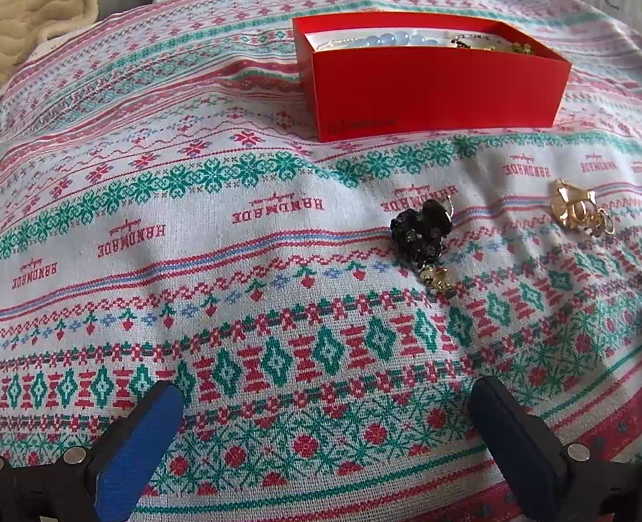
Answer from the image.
[request] Let me know the depth of the red box located at [437, 94]. Report lengths in centimetres. Return JSON.
[reply] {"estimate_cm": 17.4}
[request] Estimate how far from the lens pixel [281, 155] is. Report lengths in centimetres. Return JSON.
[reply] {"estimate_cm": 16.3}
[request] Does pixel [496, 487] lie beyond 3 centimetres of the camera? Return JSON.
[reply] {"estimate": true}
[request] What's the depth to pixel [557, 433] (centimetres)? Return JSON.
[reply] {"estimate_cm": 7.9}
[request] Give me the range from the camera to pixel [395, 158]. Report lengths in centimetres. Return JSON.
[reply] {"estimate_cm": 17.3}
[request] How far away from the viewer does pixel [510, 216] sit (centimetres)? Return JSON.
[reply] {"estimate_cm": 14.5}
[request] Report the depth value at pixel [376, 56]. Report lengths in centimetres. Return JSON.
[reply] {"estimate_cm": 15.2}
[request] Is pixel [414, 354] more than 8 centimetres from where the picture was taken? Return JSON.
[reply] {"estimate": true}
